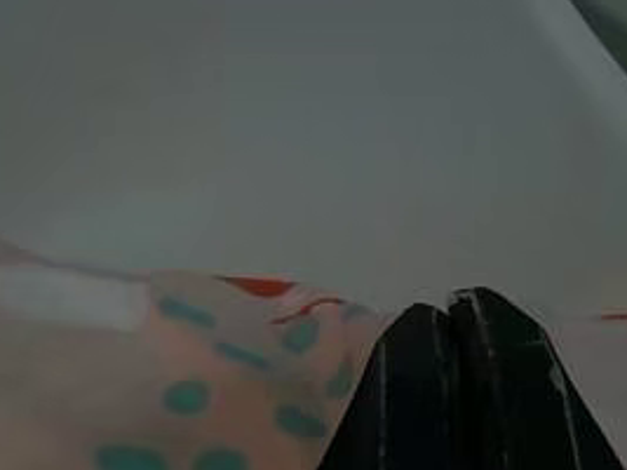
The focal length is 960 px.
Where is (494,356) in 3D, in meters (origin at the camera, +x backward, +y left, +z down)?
(-0.086, -0.016, 0.011)

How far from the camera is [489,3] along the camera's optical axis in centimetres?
36.9

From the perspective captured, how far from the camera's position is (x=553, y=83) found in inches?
14.94

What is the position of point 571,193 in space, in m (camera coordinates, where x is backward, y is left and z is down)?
(-0.379, -0.104, -0.016)

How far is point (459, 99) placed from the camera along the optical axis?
376 mm

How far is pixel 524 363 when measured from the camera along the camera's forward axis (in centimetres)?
8.5

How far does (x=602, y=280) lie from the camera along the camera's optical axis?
37.4cm

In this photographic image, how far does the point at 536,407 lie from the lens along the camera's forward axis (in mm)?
81

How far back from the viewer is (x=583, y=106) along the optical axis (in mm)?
381

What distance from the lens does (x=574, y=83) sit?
1.248 ft

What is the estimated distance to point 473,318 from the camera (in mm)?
92
